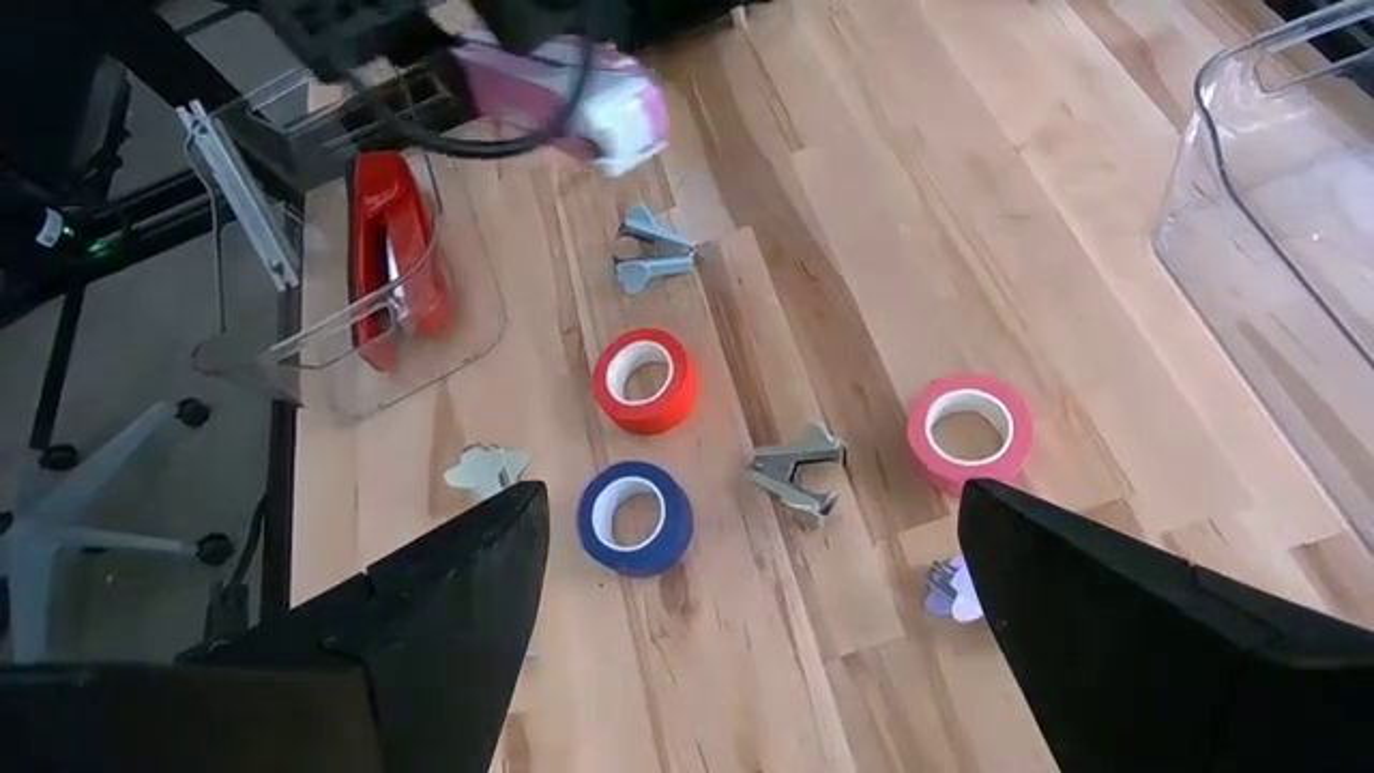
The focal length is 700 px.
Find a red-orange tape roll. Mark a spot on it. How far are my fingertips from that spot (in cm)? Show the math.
Where the fingertips would meet: pixel (766, 506), depth ≈ 10.9 cm
Red-orange tape roll: pixel (647, 417), depth ≈ 41.4 cm
Forward = object depth − fingertip depth = 41.4 − 10.9 = 30.5 cm
Right of the fingertips ≈ -4.1 cm
Down from the fingertips ≈ -0.1 cm
Distance = √(forward² + right² + down²) = √(30.5² + (-4.1)² + (-0.1)²) = 30.8 cm
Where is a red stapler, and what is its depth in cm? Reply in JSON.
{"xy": [389, 207], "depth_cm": 52.9}
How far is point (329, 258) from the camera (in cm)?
58.8
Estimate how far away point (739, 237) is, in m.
0.483
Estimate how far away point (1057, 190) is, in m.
0.437
